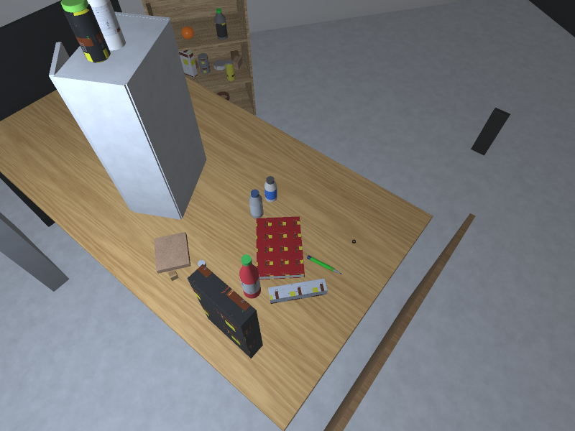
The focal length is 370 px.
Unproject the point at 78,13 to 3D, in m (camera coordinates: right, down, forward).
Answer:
(-0.489, -0.474, 0.876)

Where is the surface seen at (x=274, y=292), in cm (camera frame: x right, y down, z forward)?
(-4.1, 25.2, 123.4)

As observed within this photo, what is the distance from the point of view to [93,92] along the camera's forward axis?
0.97 meters

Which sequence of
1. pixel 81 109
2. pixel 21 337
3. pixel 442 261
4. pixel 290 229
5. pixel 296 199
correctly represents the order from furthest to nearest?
pixel 21 337
pixel 296 199
pixel 290 229
pixel 442 261
pixel 81 109

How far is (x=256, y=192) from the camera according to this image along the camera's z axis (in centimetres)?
134.4

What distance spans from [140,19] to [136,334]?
4.812 feet

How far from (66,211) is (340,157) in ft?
5.60

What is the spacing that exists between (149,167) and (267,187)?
43.0cm

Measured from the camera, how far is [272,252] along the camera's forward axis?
1331 mm

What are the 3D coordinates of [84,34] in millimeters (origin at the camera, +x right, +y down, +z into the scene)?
(-495, -443, 913)

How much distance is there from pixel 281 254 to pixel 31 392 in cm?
142.5

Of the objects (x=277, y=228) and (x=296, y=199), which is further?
(x=296, y=199)

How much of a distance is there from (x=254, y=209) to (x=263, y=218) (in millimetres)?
50

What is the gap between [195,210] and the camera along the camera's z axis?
146.2 centimetres

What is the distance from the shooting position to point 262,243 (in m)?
1.35

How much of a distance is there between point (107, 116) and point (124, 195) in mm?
397

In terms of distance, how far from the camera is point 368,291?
4.186 ft

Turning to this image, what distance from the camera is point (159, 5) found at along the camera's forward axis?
231.6cm

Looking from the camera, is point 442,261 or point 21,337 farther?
point 21,337

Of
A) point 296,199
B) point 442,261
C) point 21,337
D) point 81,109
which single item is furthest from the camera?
point 21,337

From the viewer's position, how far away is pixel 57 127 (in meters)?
1.72

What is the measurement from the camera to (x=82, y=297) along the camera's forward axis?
201.3cm

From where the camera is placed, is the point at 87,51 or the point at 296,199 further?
the point at 296,199
